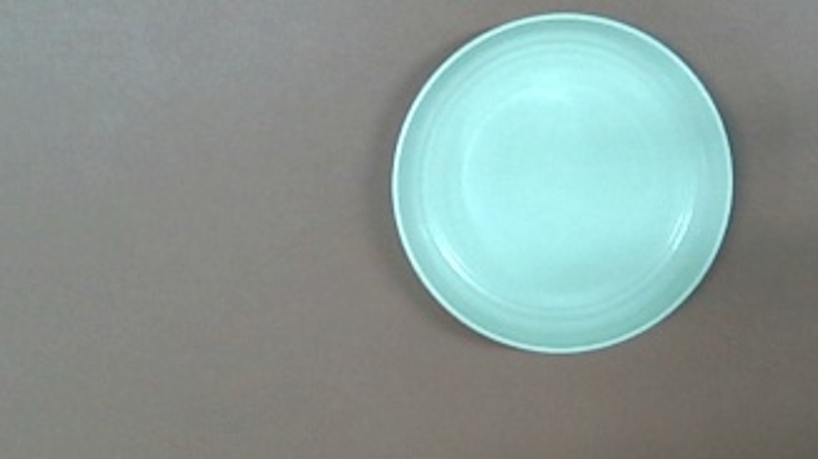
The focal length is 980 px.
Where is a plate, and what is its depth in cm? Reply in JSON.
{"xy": [563, 166], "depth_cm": 54.1}
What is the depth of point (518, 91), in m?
0.53
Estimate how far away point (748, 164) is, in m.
0.54
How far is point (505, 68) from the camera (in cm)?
53.0
